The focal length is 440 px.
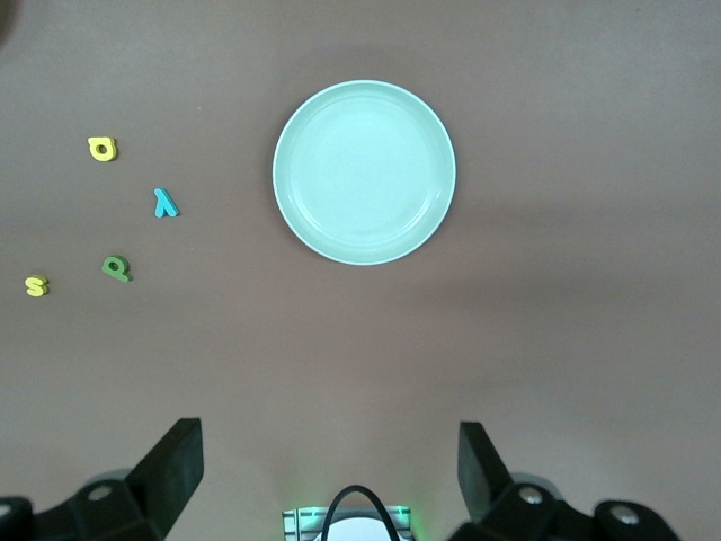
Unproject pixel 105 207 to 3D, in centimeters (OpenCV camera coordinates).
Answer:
(-29.7, -7.4, 49.7)

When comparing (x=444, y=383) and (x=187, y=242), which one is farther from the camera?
(x=444, y=383)

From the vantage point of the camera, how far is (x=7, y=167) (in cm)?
47.8

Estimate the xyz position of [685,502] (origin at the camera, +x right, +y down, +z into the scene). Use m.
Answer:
(0.515, 0.368, 0.692)

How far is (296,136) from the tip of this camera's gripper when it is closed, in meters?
0.371

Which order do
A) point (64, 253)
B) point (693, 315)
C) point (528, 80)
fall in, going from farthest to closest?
point (693, 315)
point (64, 253)
point (528, 80)

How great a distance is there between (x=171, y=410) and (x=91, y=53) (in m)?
0.442

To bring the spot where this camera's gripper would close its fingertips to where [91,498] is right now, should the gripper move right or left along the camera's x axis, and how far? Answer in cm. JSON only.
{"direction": "left", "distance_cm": 5.4}

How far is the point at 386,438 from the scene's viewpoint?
626 millimetres

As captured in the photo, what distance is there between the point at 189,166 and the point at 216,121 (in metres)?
0.059

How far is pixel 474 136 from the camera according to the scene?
488 mm

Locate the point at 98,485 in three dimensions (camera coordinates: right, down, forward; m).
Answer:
(-0.067, 0.054, 0.109)

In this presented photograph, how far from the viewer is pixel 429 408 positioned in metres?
0.611

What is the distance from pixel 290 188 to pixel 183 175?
12.3 cm

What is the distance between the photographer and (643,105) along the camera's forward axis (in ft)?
1.586

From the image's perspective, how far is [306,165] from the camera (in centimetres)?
48.3

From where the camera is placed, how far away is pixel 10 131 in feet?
1.527

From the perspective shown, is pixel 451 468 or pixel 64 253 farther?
pixel 451 468

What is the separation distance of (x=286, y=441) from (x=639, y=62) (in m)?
0.640

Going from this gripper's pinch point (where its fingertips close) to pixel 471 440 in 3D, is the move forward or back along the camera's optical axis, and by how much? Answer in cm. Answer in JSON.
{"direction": "back", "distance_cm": 3.1}

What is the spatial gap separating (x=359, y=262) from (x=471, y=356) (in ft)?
0.684

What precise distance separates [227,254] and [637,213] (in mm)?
498

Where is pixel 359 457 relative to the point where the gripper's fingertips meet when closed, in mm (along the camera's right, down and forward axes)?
(6, 210, 472)

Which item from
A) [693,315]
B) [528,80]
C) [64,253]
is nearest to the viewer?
[528,80]

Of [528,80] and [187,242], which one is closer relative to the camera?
[528,80]

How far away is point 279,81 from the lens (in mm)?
460

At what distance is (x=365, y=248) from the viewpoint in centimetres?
51.4
